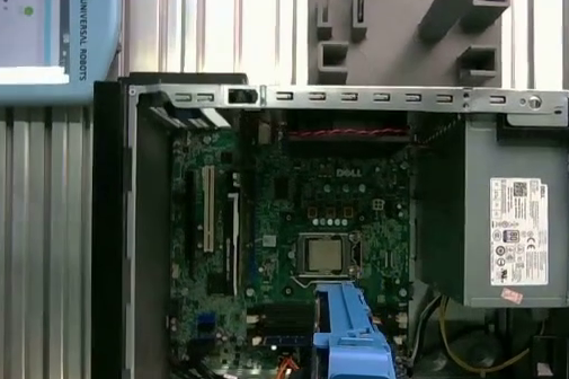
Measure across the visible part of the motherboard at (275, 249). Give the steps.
Actual size ≈ 24.3 cm
Edges: (171, 247), (409, 252)
Size in the image = √((409 − 171)² + (252 − 247)²) = 238 px
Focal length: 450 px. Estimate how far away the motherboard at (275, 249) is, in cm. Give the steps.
Distance = focal length × actual size / size in the image = 450 × 24.3 / 238 = 45.9 cm
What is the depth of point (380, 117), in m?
0.318
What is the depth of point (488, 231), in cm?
32.1
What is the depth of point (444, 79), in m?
0.474
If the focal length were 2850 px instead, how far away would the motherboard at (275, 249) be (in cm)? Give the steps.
Distance = focal length × actual size / size in the image = 2850 × 24.3 / 238 = 291.0 cm
